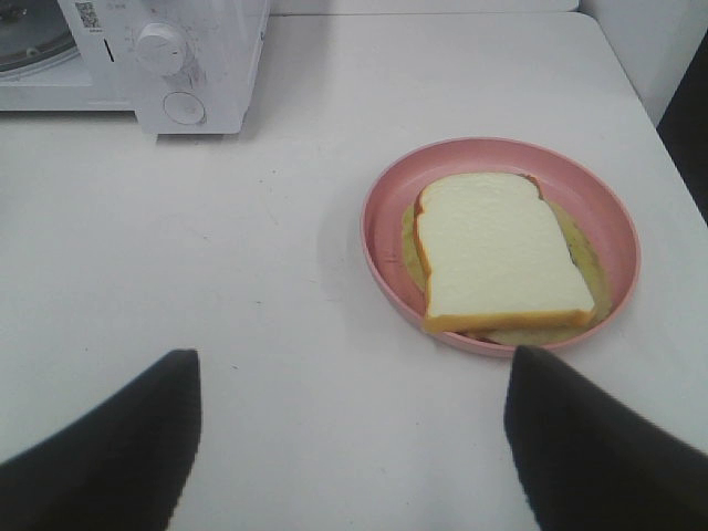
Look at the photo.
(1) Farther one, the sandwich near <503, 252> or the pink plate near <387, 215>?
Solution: The pink plate
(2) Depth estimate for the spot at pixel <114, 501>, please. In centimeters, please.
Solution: 7.9 centimetres
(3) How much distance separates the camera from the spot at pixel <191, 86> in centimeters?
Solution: 48.0 centimetres
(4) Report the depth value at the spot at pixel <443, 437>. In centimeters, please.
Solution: 35.1 centimetres
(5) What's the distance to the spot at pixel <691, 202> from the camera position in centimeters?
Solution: 47.9 centimetres
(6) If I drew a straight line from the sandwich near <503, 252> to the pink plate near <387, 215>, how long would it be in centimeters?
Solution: 11.1 centimetres
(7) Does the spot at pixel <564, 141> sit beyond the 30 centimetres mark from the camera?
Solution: Yes
